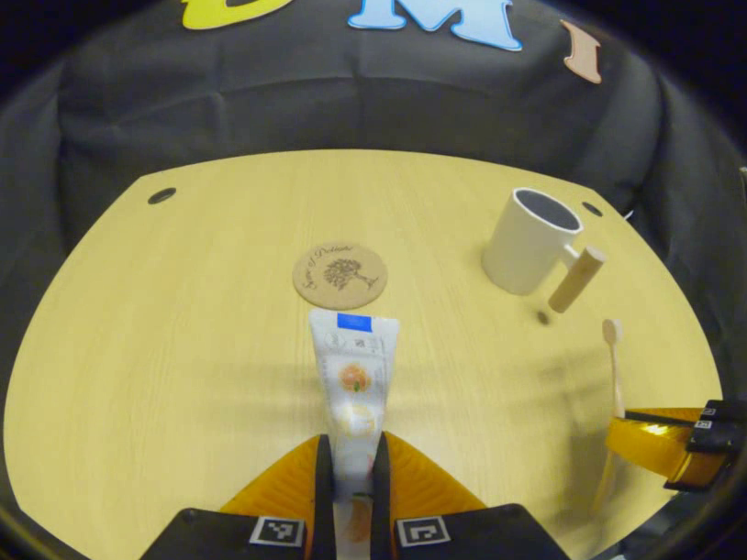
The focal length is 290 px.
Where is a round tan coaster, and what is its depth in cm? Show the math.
Position in the image: (338, 276)
Edges: (293, 275), (386, 275)
Size in pixels = 386 - 293 = 93 px
Real size ≈ 9.1 cm
Distance = focal length · real size / size in pixels = 290 · 9.1 / 93 = 28.4 cm
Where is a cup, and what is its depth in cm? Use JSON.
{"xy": [538, 227], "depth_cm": 21.2}
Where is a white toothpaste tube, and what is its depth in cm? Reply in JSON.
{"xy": [354, 415], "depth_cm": 11.8}
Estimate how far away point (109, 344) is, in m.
0.22
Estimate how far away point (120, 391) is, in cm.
19.3
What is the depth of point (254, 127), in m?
0.50
